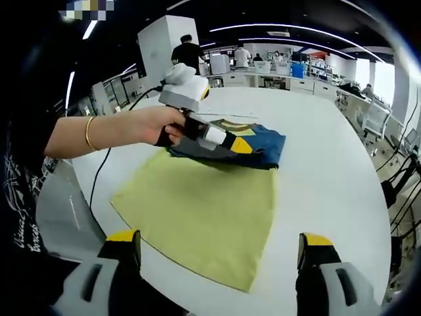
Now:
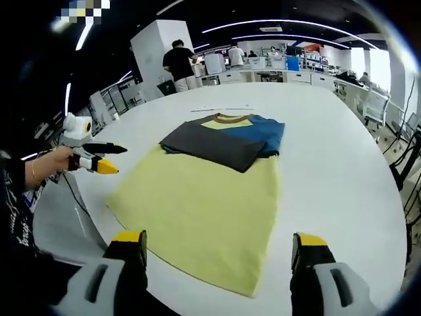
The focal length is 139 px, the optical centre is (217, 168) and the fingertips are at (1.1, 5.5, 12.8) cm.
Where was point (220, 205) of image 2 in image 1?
[222, 210]
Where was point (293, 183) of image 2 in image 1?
[289, 194]
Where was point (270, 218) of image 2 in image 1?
[267, 225]
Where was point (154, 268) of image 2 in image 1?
[155, 264]
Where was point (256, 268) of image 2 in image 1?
[252, 268]
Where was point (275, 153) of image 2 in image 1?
[275, 166]
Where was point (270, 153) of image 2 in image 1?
[270, 165]
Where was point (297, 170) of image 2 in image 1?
[293, 182]
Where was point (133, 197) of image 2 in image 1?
[137, 196]
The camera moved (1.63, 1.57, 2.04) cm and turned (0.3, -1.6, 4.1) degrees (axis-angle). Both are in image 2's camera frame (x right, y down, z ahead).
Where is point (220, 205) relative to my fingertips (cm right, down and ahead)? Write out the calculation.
Same point in image 1: (222, 210)
Lens distortion: small
Without the rotation = (222, 210) rotated by (-0.3, 1.6, -4.1) degrees = (229, 210)
Shift in x = 229 - 220 = 9 px, too small to triangulate
Depth ≈ 21.0 cm
Right of the camera ≈ 0.6 cm
Down from the camera ≈ 5.7 cm
Offset = (right, down, depth) - fingertips = (0.6, 5.7, 21.0) - (1.1, 5.5, 12.8) = (-0.5, 0.2, 8.2) cm
Between the fingers? no
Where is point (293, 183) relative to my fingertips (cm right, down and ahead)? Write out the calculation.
Same point in image 1: (289, 194)
Lens distortion: too large to triangulate
Depth ≈ 20.7 cm
Right of the camera ≈ 12.7 cm
Down from the camera ≈ 2.5 cm
Offset = (right, down, depth) - fingertips = (12.7, 2.5, 20.7) - (1.1, 5.5, 12.8) = (11.6, -3.0, 7.9) cm
Between the fingers? no
